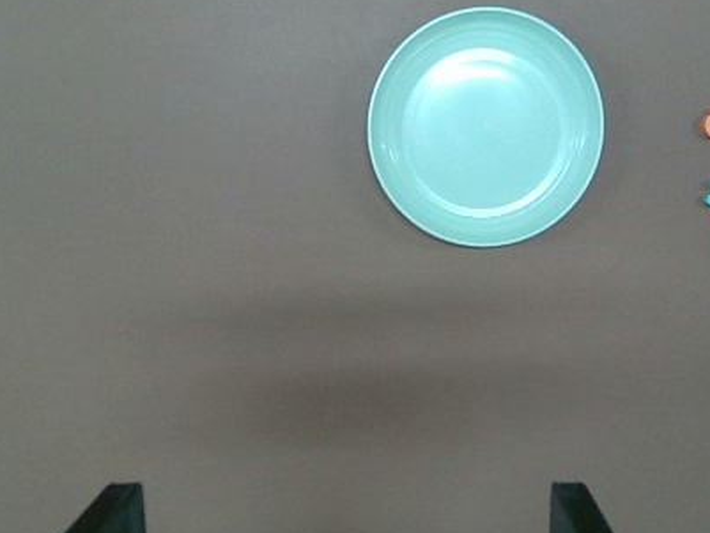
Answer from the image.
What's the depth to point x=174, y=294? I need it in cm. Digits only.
62.5
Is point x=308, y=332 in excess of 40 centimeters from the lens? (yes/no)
Yes.
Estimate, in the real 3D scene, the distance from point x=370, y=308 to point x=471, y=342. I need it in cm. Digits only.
9.7
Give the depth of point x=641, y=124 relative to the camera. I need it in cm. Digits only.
57.8
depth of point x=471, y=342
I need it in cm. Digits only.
62.2
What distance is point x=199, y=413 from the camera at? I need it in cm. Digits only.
64.7
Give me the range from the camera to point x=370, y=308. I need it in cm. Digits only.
62.0
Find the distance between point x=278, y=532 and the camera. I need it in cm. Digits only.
66.7
